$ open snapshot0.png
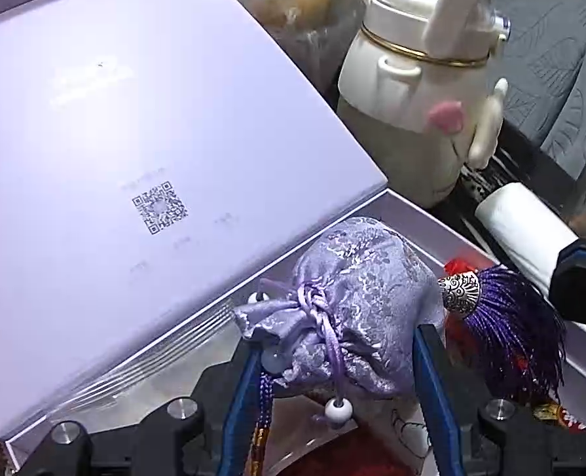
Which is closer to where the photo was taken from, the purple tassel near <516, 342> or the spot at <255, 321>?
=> Pretty sure it's the spot at <255, 321>.
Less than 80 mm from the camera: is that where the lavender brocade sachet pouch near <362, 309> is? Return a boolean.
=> false
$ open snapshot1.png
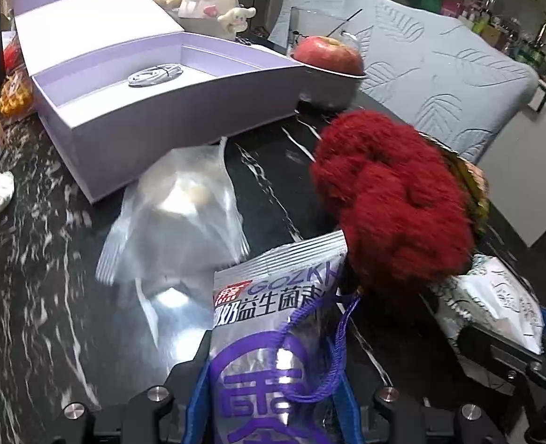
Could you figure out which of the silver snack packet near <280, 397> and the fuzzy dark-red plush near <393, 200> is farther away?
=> the fuzzy dark-red plush
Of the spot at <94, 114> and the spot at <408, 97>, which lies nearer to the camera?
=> The spot at <94, 114>.
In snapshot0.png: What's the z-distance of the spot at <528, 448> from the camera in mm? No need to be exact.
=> I'd say 59 mm.
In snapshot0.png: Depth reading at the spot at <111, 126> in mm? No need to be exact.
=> Approximately 170 mm.
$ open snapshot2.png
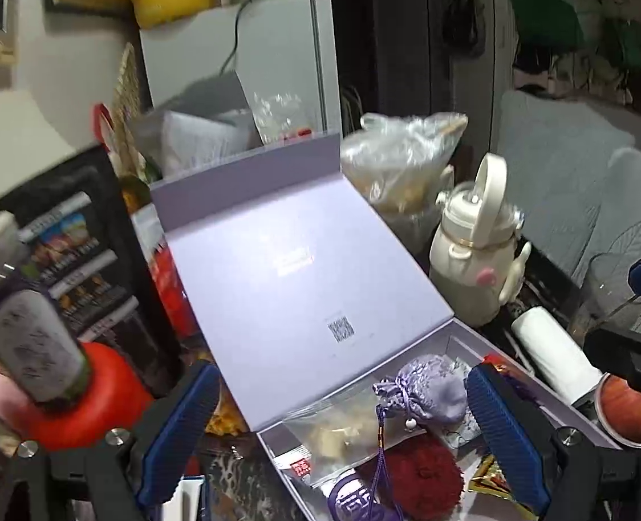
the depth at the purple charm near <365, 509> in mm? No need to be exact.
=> Around 204 mm.
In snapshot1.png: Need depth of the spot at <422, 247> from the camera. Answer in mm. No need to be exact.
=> About 103 mm from the camera.
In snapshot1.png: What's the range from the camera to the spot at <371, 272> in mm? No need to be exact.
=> Roughly 121 mm from the viewpoint.
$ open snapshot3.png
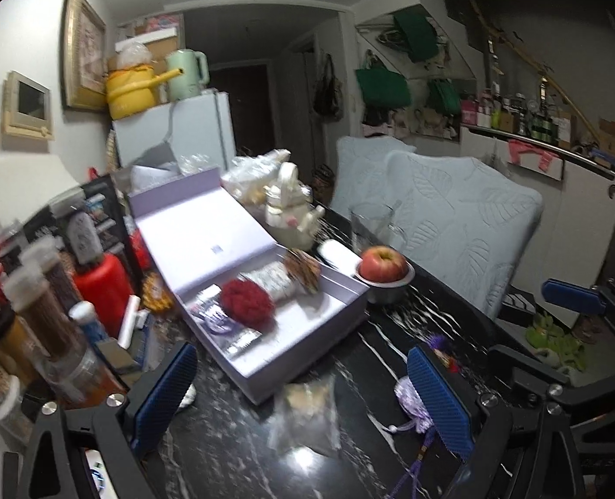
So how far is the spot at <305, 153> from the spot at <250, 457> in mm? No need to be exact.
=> My estimate is 3478 mm.
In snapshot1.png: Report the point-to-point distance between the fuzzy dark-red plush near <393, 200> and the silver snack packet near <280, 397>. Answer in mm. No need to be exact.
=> I get 92 mm.
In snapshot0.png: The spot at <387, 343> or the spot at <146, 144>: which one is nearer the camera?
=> That would be the spot at <387, 343>.
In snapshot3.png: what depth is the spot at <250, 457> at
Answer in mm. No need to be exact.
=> I'd say 218 mm.
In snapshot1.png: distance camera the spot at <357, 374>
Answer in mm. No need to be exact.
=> Roughly 80 mm from the viewpoint.
